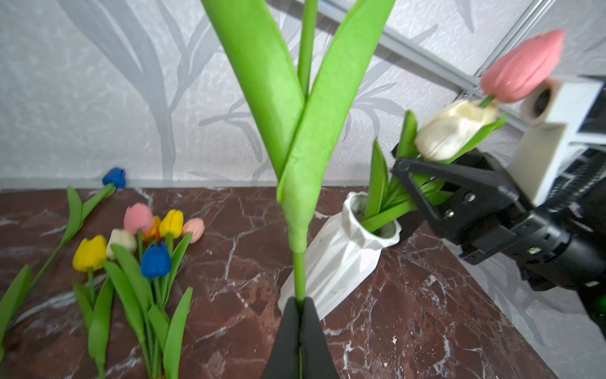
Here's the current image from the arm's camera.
(1) Give an estimate of the distance between the white tulip at (457,123) and the yellow tulip at (91,254).
Solution: 45.1 centimeters
(2) I'm about to grab the white tulip at (457,123). How wide is it?
Solution: 2.9 centimeters
(3) If I'm looking through this camera, how far away is the yellow tulip at (91,254)?
Solution: 29.7 centimeters
(4) i need the depth for the white tulip at (457,123)
Solution: 15.2 centimeters
